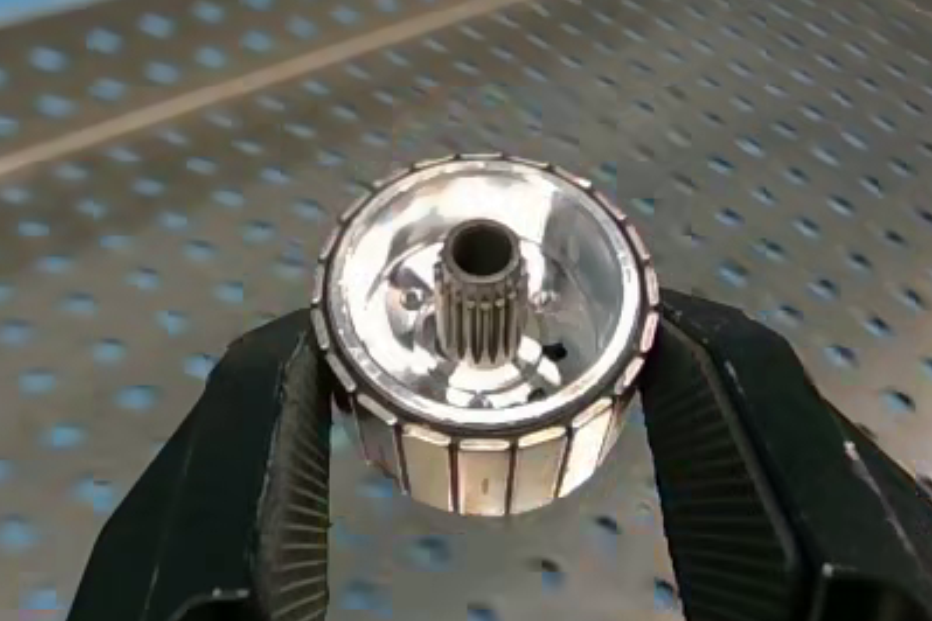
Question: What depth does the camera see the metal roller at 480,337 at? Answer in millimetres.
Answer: It's 95 millimetres away.

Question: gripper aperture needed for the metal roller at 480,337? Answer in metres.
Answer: Looks like 0.035 metres.

